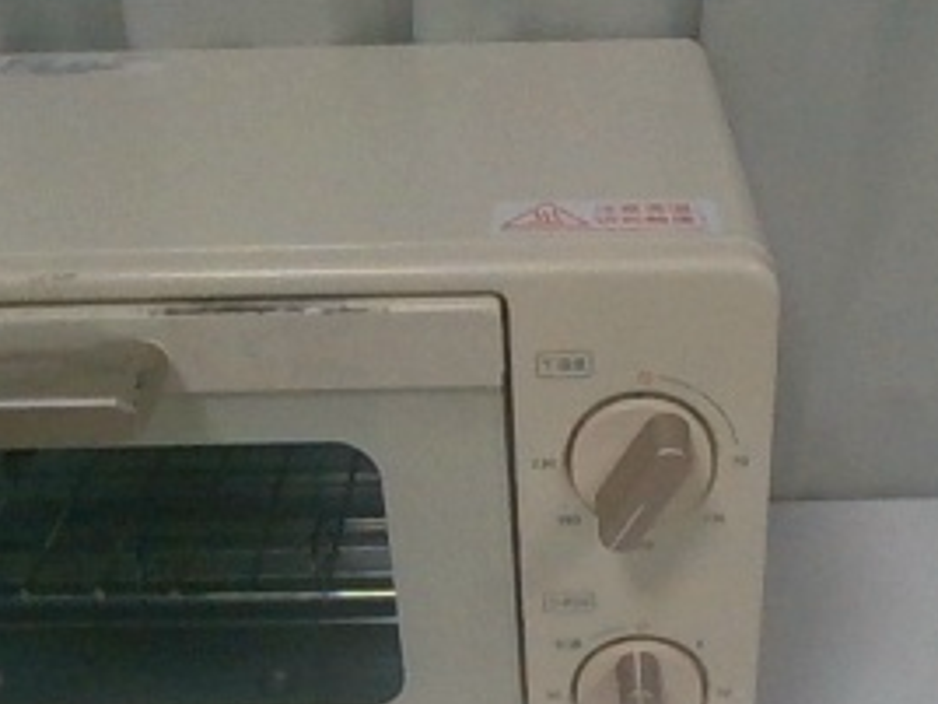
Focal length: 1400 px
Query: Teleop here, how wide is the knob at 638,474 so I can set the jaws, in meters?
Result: 0.035 m
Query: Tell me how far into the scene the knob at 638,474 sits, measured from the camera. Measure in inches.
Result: 13.2 in
